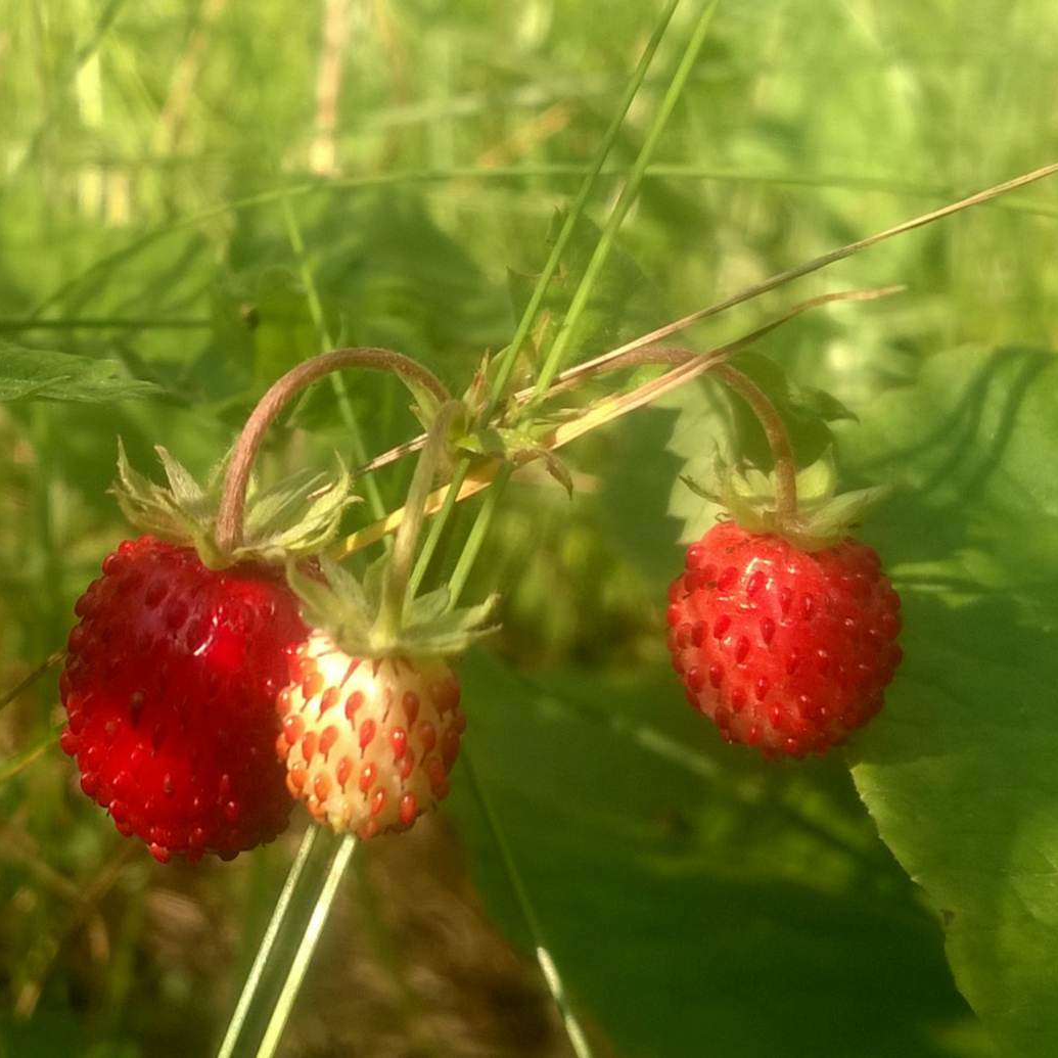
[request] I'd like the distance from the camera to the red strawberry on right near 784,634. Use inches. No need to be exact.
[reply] 4 inches
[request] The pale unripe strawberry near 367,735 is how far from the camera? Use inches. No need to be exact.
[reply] 3 inches
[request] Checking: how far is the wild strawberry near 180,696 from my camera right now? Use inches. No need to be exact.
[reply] 4 inches
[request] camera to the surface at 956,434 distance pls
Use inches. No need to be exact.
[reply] 5 inches
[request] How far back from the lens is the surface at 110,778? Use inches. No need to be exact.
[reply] 4 inches
